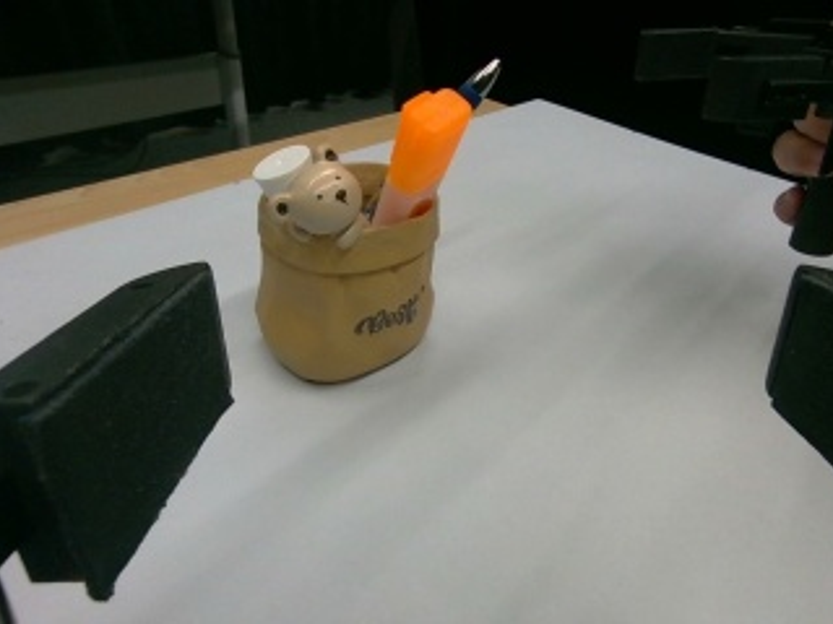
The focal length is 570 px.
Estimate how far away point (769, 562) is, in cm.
20.8
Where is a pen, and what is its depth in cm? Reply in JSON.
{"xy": [436, 113], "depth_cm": 20.0}
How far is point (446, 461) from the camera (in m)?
0.23
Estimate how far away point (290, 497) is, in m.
0.21
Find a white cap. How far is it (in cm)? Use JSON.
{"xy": [279, 167], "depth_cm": 22.3}
